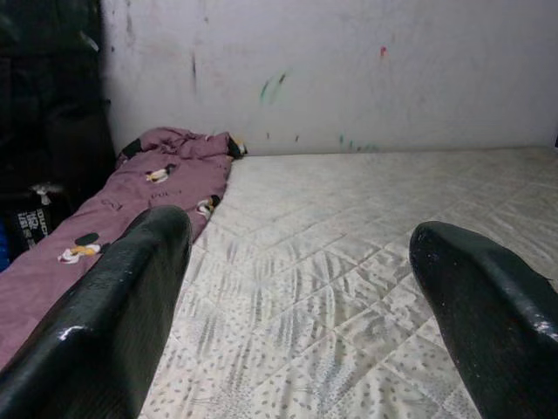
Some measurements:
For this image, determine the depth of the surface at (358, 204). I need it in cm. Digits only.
104.3

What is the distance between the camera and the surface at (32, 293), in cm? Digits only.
71.2

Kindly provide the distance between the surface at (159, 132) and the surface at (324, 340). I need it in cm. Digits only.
116.3

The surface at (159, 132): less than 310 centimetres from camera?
yes

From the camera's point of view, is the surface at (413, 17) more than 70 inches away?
no

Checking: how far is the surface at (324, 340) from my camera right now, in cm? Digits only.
58.9

